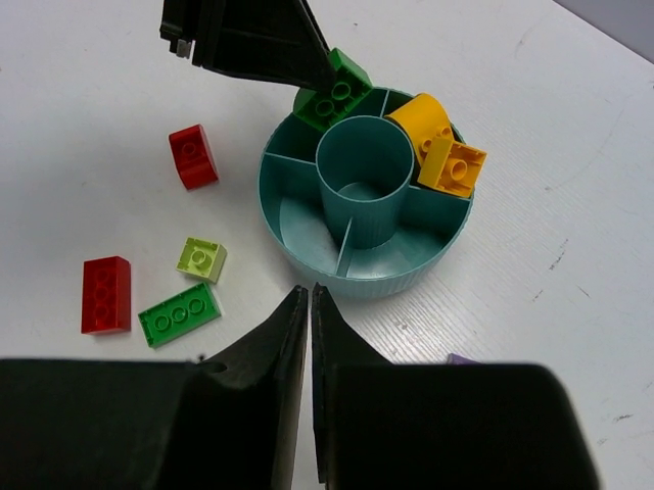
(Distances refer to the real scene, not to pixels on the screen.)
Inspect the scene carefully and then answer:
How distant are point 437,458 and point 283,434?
0.06 m

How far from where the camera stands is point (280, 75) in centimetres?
23.7

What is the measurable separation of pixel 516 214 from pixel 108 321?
1.194 ft

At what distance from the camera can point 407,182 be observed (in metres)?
0.24

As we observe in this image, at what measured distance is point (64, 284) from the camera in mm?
368

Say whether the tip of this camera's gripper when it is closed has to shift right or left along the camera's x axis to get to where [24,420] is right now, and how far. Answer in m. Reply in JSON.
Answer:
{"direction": "left", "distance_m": 0.017}

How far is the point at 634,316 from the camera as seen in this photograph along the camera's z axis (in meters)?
0.32

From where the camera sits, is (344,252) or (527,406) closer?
(527,406)

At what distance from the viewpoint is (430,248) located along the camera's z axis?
323 mm

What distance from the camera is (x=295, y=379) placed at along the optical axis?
0.11 m

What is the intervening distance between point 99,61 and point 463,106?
400 millimetres

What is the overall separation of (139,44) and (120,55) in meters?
0.03

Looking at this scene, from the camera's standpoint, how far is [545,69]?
399 millimetres

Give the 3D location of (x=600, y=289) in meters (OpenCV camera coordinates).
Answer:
(0.229, 0.032, 0.332)

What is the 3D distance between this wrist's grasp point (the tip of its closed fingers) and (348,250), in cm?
15.2

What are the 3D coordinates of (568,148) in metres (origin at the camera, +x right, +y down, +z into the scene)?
(0.226, -0.096, 0.372)

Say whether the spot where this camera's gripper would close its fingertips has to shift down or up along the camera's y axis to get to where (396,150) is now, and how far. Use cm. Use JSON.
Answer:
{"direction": "up", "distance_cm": 8.6}

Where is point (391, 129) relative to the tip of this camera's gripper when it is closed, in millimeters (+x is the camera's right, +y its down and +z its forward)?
(48, -96, 110)

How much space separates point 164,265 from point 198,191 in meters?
0.08

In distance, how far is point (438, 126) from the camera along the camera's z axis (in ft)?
0.88

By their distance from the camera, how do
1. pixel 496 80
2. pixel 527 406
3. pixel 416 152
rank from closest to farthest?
pixel 527 406 → pixel 416 152 → pixel 496 80

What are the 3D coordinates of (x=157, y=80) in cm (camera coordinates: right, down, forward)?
(-18.4, -18.6, 43.1)

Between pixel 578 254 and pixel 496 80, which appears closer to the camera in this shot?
pixel 578 254

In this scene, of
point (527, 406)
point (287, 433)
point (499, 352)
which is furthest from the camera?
point (499, 352)

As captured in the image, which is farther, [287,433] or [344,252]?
[344,252]

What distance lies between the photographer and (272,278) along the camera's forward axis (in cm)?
35.5

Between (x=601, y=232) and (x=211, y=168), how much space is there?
354 millimetres
